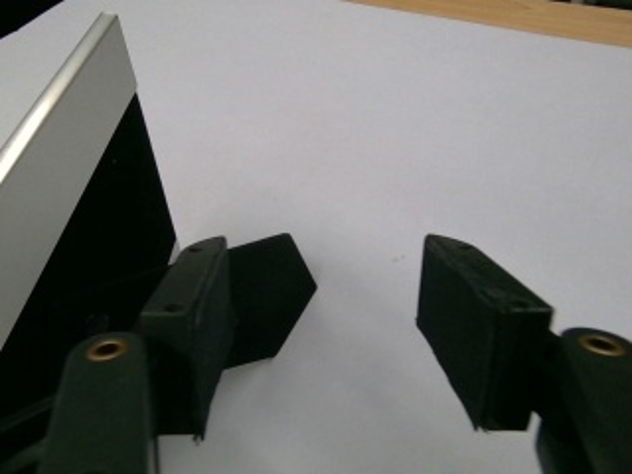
> Point to a panel, then give the depth in metres.
(18, 228), 0.106 metres
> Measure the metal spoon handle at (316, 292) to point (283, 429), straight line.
No metal spoon handle in view, so I can't say.
